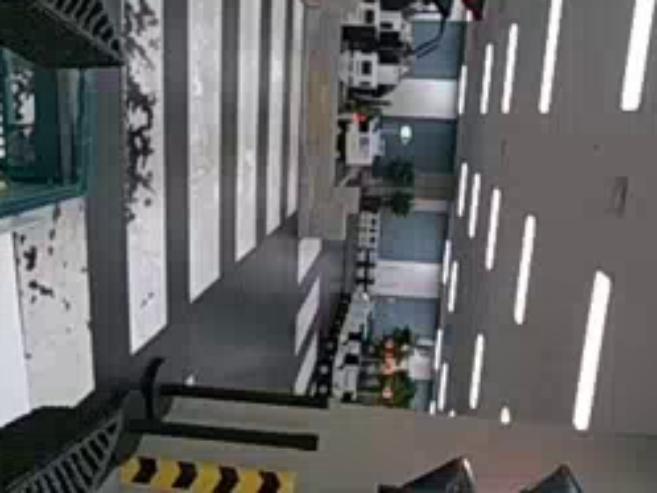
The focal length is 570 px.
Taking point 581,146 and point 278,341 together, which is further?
point 278,341

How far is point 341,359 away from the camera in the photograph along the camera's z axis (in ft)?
31.489

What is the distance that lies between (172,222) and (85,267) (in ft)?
2.761

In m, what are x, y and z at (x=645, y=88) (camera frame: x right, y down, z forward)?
(2.027, -1.016, 3.582)

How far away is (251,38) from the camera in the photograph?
13.629 ft

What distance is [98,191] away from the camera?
88.32 inches

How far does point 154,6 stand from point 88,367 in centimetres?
159.7

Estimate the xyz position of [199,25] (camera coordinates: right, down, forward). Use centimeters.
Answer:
(-71.0, -122.2, 313.2)

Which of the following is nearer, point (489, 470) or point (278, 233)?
point (489, 470)

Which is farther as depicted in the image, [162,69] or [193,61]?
[193,61]

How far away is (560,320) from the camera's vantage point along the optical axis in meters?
4.989

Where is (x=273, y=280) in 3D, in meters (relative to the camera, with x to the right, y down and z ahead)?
(-0.531, 0.328, 5.537)

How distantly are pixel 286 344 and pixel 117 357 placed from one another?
3946 mm

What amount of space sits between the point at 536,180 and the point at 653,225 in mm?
2975

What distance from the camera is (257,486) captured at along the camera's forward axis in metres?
2.523

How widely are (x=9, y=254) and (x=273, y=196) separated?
15.340 ft

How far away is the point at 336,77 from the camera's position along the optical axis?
281.70 inches

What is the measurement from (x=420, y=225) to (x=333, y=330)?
4316 millimetres

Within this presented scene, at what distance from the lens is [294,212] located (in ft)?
20.786

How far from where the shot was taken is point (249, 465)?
263.8 centimetres

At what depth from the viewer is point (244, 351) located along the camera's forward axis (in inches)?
181.27

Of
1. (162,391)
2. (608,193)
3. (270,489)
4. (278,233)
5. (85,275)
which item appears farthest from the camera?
(278,233)

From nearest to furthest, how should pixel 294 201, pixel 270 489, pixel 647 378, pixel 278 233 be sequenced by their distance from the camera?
1. pixel 270 489
2. pixel 647 378
3. pixel 278 233
4. pixel 294 201
